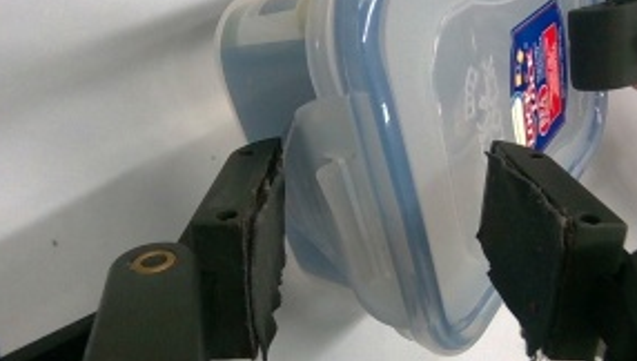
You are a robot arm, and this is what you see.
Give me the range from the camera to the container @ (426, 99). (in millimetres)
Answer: 88mm.
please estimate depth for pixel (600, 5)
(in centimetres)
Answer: 13cm.
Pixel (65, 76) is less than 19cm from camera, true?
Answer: Yes.
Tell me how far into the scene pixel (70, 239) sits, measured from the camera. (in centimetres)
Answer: 12cm.
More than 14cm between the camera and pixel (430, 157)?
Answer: No.
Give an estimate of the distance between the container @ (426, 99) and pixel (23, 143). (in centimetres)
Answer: 9cm.
